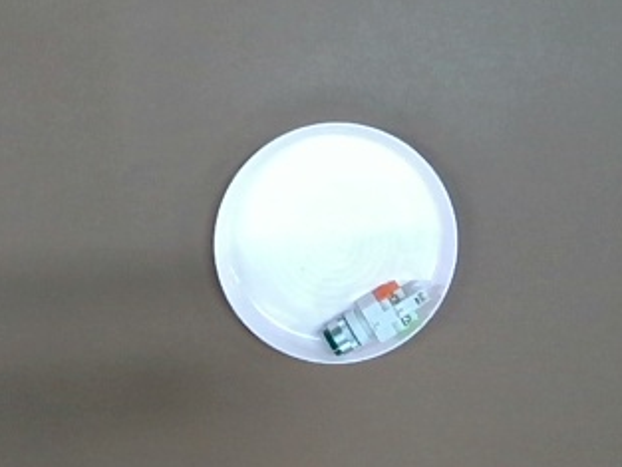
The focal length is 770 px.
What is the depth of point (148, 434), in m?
0.63
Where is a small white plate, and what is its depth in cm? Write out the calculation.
Pixel: (336, 211)
Edge pixels: (215, 243), (456, 243)
Apparent span = 456 - 215 = 241 px
Real span ~ 18.3 cm
Distance = focal length * real span / apparent span = 770 * 18.3 / 241 = 58.5 cm
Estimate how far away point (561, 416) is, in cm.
61.3
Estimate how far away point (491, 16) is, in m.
0.58
